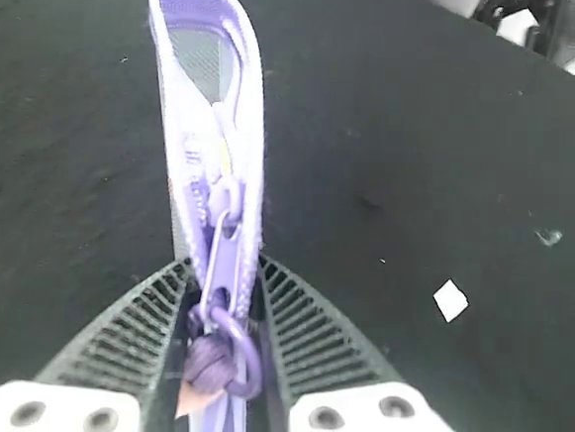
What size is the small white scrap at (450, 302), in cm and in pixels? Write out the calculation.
Physical size ~ 2.4 cm
Opposite edges: (438, 288), (460, 313)
Size in the image = sqrt((460 - 438)**2 + (313 - 288)**2) = 33 px
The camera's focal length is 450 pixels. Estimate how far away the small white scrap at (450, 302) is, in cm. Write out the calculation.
Depth = focal length * physical size / size in the image = 450 * 2.4 / 33 = 32.7 cm
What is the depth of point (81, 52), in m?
0.38
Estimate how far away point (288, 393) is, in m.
0.08
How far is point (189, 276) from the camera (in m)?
0.12
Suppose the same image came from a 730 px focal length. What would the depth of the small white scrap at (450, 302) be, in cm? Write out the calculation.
Depth = focal length * physical size / size in the image = 730 * 2.4 / 33 = 53.1 cm
